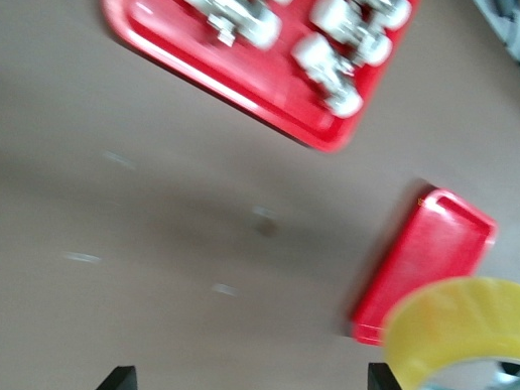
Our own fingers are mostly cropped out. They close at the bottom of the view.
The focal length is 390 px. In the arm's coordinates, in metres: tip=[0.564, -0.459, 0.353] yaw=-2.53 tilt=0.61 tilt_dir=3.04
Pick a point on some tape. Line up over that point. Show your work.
Tape: pixel (488, 330)
Where the gripper would land: (124, 155)
Offset right in the image ≈ 0.147 m
Offset up in the image ≈ -0.034 m
Image right, in the arm's axes = (cos(yaw), sin(yaw)) = (cos(-2.53), sin(-2.53)) = (-0.819, -0.574)
Image up, in the arm's axes = (-sin(yaw), cos(yaw)) = (0.574, -0.819)
Move = offset right · image right + offset up · image up = 0.147 · (-0.819, -0.574) + (-0.034) · (0.574, -0.819) = (-0.140, -0.057) m
New position = tip + move = (0.564, -0.459) + (-0.140, -0.057) = (0.424, -0.516) m
Distance to move = √((-0.140)² + (-0.057)²) = 0.151 m
Already lined up (within 0.02 m)? 0.151 ≥ 0.02, so no
